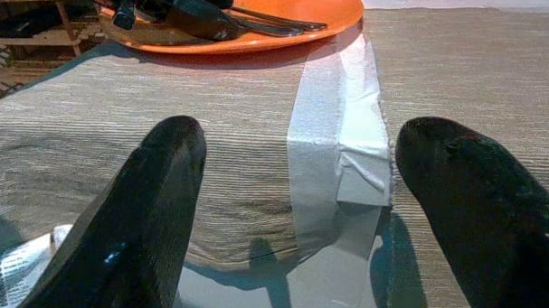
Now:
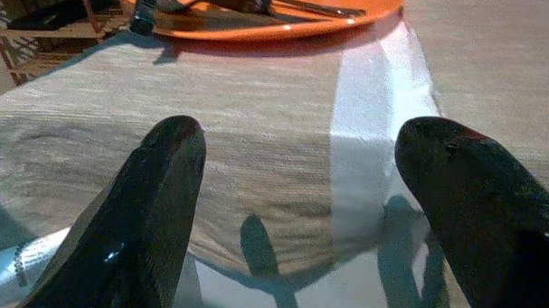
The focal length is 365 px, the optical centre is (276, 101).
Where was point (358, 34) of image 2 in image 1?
[319, 47]
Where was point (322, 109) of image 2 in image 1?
[281, 117]
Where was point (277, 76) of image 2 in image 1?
[243, 87]
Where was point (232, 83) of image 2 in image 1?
[203, 94]
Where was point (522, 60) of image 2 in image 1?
[460, 70]
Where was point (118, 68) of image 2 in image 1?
[96, 81]
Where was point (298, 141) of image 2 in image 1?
[259, 146]
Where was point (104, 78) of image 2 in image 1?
[82, 90]
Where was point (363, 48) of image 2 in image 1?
[323, 60]
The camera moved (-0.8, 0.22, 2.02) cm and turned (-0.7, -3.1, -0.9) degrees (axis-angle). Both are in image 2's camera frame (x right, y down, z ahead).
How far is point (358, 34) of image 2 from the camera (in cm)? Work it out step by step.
In image 1: (319, 47)
Lens distortion: small
Without the rotation = (319, 47) rotated by (0.7, 3.1, 0.9) degrees = (340, 43)
Shift in x = 340 - 358 = -18 px
Pixels from centre = 340 - 276 = 64 px
Depth = (focal length · move right - pixels from centre · move ahead) / shift = (365 · (-0.8) - 64 · 2.02) / (-18) = (-292 - 129.28) / (-18) = -421.28 / (-18) = 23.4 cm
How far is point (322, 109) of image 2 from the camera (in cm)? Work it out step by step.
In image 1: (281, 117)
Lens distortion: small
Without the rotation = (281, 117) rotated by (0.7, 3.1, 0.9) degrees = (301, 113)
Shift in x = 301 - 322 = -21 px
Pixels from centre = 301 - 276 = 25 px
Depth = (focal length · move right - pixels from centre · move ahead) / shift = (365 · (-0.8) - 25 · 2.02) / (-21) = (-292 - 50.5) / (-21) = -342.5 / (-21) = 16.3 cm
